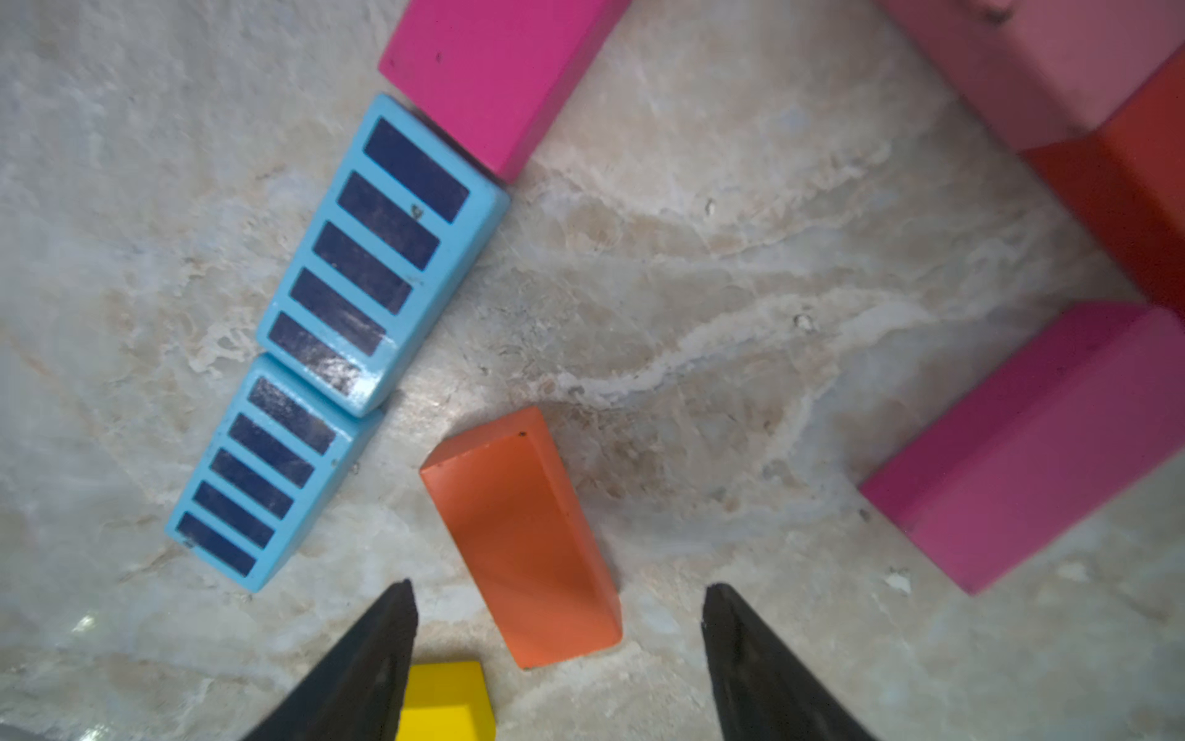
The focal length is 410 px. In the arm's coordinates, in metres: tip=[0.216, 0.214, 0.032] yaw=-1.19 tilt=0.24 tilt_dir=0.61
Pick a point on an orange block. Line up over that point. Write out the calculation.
Orange block: at (495, 477)
Where the gripper would land: (571, 580)
Error right in the picture ≈ -0.018 m
Error up in the picture ≈ 0.025 m
Picture right, in the arm's axes = (cos(yaw), sin(yaw)) = (cos(-1.19), sin(-1.19)) = (0.372, -0.928)
Picture up, in the arm's axes = (-sin(yaw), cos(yaw)) = (0.928, 0.372)
Move = error right × picture right + error up × picture up = -0.018 × (0.372, -0.928) + 0.025 × (0.928, 0.372) = (0.017, 0.026) m
New position = tip + move = (0.216, 0.214) + (0.017, 0.026) = (0.233, 0.240) m
Length of the move = √(0.017² + 0.026²) = 0.031 m
Lined up already (within 0.02 m)? 0.031 ≥ 0.02, so no
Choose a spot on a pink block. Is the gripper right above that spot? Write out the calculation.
Pink block: at (952, 487)
Where the gripper would land: (571, 580)
Error right in the picture ≈ 0.084 m
Error up in the picture ≈ 0.028 m
Picture right, in the arm's axes = (cos(yaw), sin(yaw)) = (cos(-1.19), sin(-1.19)) = (0.372, -0.928)
Picture up, in the arm's axes = (-sin(yaw), cos(yaw)) = (0.928, 0.372)
Move = error right × picture right + error up × picture up = 0.084 × (0.372, -0.928) + 0.028 × (0.928, 0.372) = (0.057, -0.068) m
New position = tip + move = (0.216, 0.214) + (0.057, -0.068) = (0.273, 0.146) m
Length of the move = √(0.057² + (-0.068)²) = 0.089 m
Lined up (within 0.02 m)? 0.089 ≥ 0.02, so no
